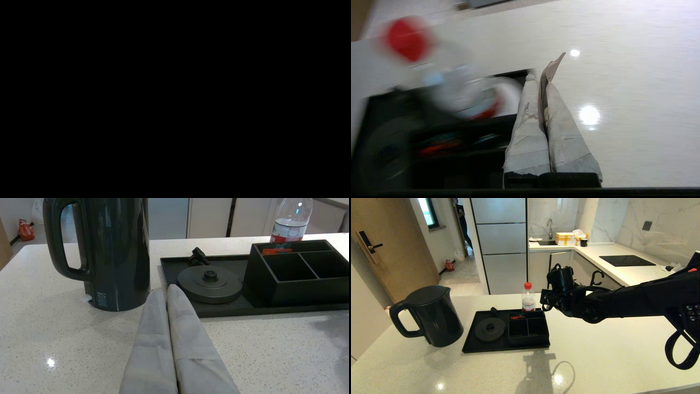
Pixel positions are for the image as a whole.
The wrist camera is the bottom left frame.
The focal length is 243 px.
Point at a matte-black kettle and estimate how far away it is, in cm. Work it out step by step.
Pixel: (113, 243)
Edges: (48, 244), (149, 242)
Apparent size = sqrt((149 - 48)^2 + (244 - 242)^2) = 101 px
Physical size ≈ 17.4 cm
Distance = focal length * physical size / apparent size = 243 * 17.4 / 101 = 41.9 cm
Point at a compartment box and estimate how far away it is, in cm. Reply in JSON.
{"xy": [303, 272], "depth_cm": 48.1}
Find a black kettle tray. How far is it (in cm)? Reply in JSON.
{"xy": [172, 265], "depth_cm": 63.1}
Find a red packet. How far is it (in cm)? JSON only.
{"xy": [276, 251], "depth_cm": 49.7}
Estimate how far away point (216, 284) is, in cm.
51.9
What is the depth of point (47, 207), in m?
0.34
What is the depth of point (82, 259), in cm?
43.4
